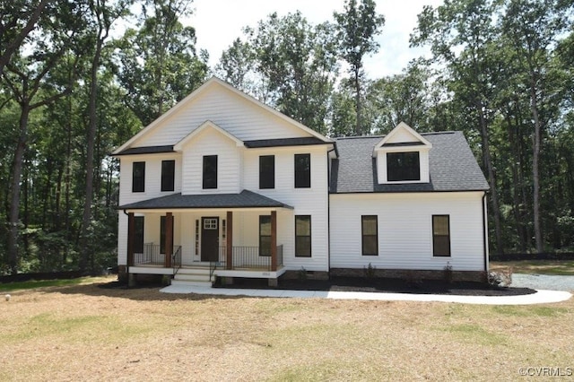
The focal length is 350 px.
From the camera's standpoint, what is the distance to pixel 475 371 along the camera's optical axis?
563 cm

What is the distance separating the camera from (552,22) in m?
24.1

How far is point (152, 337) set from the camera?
7645 millimetres

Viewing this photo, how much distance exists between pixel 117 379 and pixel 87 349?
1939 mm

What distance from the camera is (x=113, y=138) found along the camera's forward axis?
3153 centimetres

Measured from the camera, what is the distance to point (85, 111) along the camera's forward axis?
2722cm

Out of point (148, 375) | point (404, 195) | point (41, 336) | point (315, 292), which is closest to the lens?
point (148, 375)

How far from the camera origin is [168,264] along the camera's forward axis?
48.3 ft

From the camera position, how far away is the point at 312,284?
13977 mm

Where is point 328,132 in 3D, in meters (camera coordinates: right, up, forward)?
(4.47, 6.30, 37.00)

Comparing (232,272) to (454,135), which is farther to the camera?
(454,135)

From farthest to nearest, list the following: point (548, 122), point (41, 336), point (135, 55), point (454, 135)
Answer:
1. point (548, 122)
2. point (135, 55)
3. point (454, 135)
4. point (41, 336)

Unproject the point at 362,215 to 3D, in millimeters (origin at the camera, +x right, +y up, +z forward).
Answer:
(3426, -1115, 15602)

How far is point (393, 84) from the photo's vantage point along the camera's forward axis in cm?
3419

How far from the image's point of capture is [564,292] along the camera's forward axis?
12.2 metres

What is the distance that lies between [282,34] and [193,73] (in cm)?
891

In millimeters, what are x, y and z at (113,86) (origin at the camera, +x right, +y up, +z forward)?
(-14073, 8473, 27984)

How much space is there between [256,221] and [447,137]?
35.9ft

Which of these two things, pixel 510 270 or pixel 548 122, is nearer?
pixel 510 270

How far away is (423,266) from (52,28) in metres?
23.5

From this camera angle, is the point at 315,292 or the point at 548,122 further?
the point at 548,122

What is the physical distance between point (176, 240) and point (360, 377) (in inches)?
501

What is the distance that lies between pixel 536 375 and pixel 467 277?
9502mm
